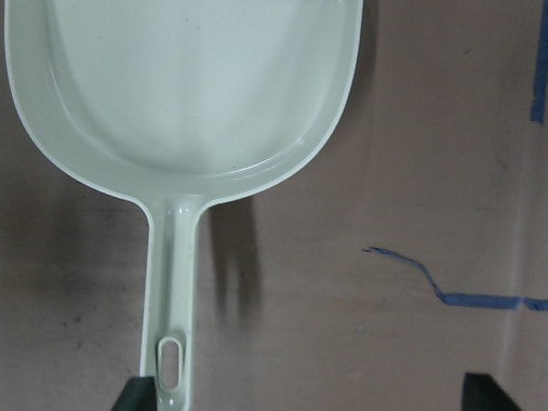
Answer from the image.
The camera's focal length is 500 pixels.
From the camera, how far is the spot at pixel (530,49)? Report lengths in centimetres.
36.2
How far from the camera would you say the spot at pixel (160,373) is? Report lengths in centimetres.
29.4
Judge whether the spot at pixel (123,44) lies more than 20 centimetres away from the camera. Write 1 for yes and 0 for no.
1
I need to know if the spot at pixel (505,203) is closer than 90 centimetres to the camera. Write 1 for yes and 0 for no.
1
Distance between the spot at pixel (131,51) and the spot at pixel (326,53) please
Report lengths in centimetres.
13.8
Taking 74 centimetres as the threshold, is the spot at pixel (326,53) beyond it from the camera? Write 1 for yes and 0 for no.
0
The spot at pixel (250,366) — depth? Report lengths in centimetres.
38.2
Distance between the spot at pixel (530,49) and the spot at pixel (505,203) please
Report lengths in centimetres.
11.2
